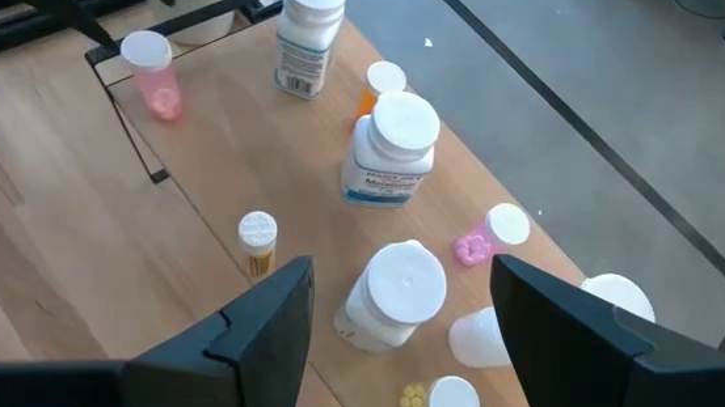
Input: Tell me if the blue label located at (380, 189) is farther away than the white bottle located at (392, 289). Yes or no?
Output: Yes.
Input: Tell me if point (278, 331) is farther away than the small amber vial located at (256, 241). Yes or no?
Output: No.
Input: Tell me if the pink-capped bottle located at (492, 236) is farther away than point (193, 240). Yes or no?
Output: No.
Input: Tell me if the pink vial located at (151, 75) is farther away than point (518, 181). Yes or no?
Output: No.
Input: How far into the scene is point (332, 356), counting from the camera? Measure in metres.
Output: Roughly 0.261 m.
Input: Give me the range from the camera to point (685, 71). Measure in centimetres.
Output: Roughly 202.4 cm.
